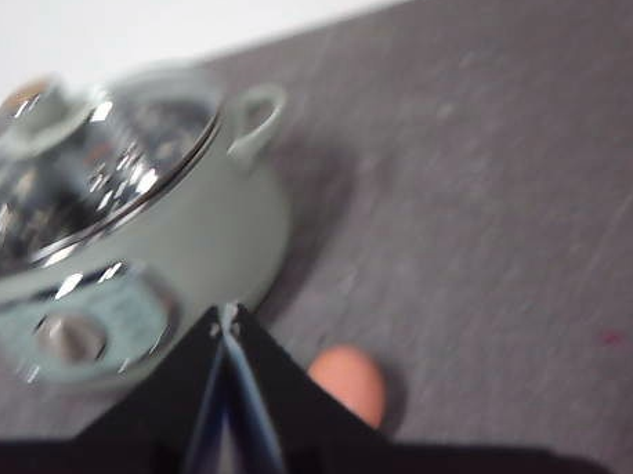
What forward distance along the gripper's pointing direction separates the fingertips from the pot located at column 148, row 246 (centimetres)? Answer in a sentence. Ignoring sideways offset, the pot located at column 148, row 246 is ahead of the fingertips along the gripper's pointing direction by 20.8 cm.
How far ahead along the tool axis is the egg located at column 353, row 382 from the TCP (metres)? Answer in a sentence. The axial distance from the jaws to the egg located at column 353, row 382 is 0.157 m.
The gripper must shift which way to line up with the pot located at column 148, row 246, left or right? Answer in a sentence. The side of the gripper that the pot located at column 148, row 246 is on is the left.
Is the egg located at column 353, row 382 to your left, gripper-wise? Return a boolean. false
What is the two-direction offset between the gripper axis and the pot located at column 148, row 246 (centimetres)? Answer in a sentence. Aligning the claw with the pot located at column 148, row 246 in the gripper frame takes 4.4 cm to the left and 8.1 cm down.
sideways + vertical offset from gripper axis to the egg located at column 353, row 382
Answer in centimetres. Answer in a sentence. The alignment correction needed for the egg located at column 353, row 382 in the gripper frame is 6.7 cm to the right and 13.6 cm down.
